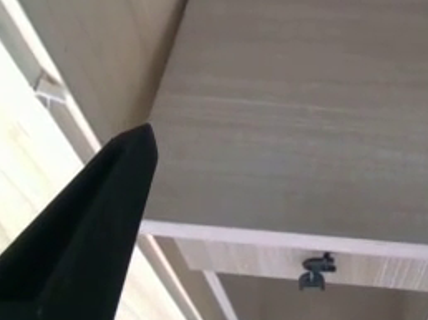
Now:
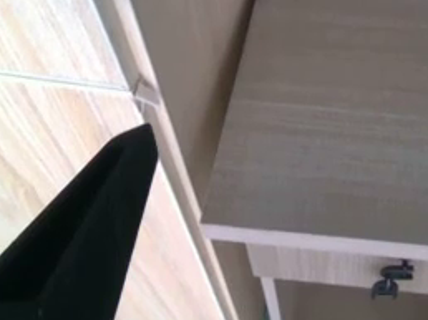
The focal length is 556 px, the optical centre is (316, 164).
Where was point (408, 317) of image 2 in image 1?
[371, 310]
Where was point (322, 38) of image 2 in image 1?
[254, 31]
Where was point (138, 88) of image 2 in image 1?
[40, 84]
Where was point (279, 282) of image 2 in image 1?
[222, 276]
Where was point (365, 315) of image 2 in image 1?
[328, 309]
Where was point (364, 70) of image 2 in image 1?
[293, 62]
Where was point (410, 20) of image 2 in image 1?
[345, 11]
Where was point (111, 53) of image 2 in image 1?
[3, 49]
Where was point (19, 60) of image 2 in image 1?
out of view
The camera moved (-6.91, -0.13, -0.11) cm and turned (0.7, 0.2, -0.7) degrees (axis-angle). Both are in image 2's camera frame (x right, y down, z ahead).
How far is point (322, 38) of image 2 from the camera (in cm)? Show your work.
In image 1: (254, 31)
Lens distortion: small
Without the rotation = (254, 31) rotated by (-0.7, -0.2, 0.7) degrees = (254, 37)
Parallax in x = 254 - 322 = -68 px
Pixels from centre = 254 - 316 = -62 px
Depth = (focal length * move right - pixels from centre * move ahead) / parallax = (556 * (-6.91) - (-62) * (-0.11)) / (-68) = (-3841.96 - 6.82) / (-68) = -3848.78 / (-68) = 56.6 cm
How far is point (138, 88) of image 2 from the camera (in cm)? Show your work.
In image 1: (40, 84)
Lens distortion: small
Without the rotation = (40, 84) rotated by (-0.7, -0.2, 0.7) degrees = (39, 87)
Parallax in x = 39 - 138 = -99 px
Pixels from centre = 39 - 316 = -277 px
Depth = (focal length * move right - pixels from centre * move ahead) / parallax = (556 * (-6.91) - (-277) * (-0.11)) / (-99) = (-3841.96 - 30.47) / (-99) = -3872.43 / (-99) = 39.1 cm
